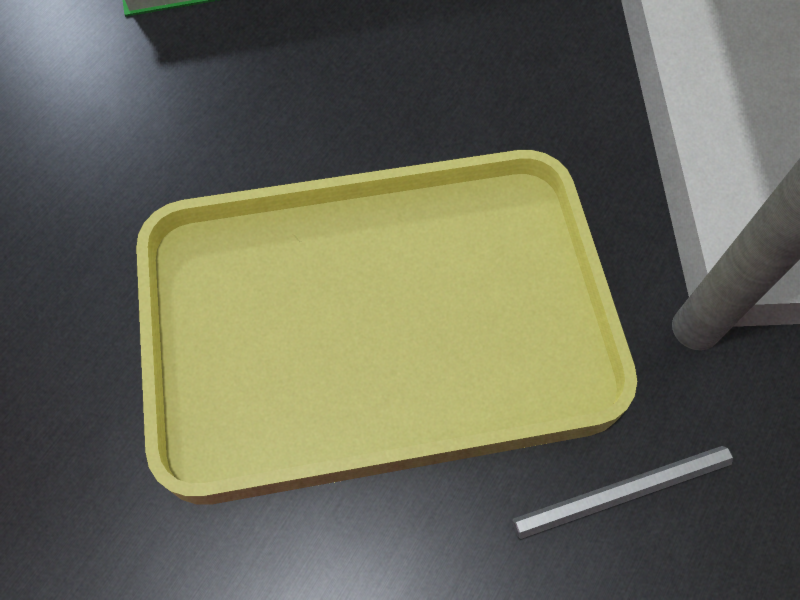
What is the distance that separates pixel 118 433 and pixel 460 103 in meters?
0.159

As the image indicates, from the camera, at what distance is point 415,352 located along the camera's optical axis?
23.3 cm

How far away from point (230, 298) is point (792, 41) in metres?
0.211

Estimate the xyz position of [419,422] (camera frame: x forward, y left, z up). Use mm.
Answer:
(224, -6, -35)

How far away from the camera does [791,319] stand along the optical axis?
237 mm

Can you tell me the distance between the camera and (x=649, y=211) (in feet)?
0.847

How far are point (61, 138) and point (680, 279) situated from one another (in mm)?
214

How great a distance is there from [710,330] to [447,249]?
0.082m

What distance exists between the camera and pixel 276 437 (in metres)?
0.221

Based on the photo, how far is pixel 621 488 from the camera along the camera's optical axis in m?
0.214

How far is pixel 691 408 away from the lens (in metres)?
0.229

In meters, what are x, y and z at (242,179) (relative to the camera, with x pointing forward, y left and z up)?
(0.262, 0.053, 0.041)

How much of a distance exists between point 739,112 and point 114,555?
0.235m

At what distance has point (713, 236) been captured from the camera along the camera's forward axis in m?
0.235

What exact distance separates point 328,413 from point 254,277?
5.1 centimetres

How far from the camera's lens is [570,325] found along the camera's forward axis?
0.777ft

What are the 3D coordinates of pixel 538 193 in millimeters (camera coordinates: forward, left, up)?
(257, -46, 35)

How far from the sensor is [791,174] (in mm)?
168

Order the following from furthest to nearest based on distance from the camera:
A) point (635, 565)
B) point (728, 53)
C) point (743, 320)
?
point (728, 53) → point (743, 320) → point (635, 565)

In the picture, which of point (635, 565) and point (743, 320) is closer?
point (635, 565)

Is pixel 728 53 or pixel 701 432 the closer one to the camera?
pixel 701 432

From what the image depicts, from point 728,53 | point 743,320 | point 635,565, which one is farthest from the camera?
point 728,53
